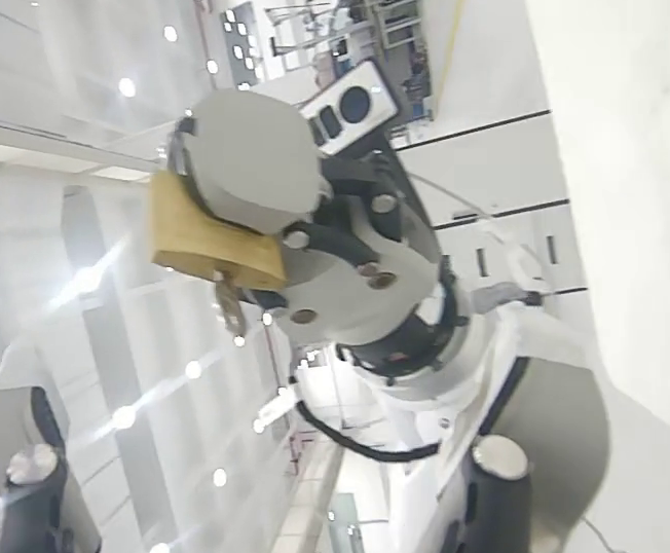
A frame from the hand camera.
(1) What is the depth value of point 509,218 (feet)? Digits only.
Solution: 7.9
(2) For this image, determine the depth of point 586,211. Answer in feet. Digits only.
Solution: 1.8
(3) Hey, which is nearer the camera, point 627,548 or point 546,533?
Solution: point 546,533
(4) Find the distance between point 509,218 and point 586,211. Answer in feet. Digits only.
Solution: 6.3
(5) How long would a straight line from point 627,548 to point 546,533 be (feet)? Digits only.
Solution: 10.7
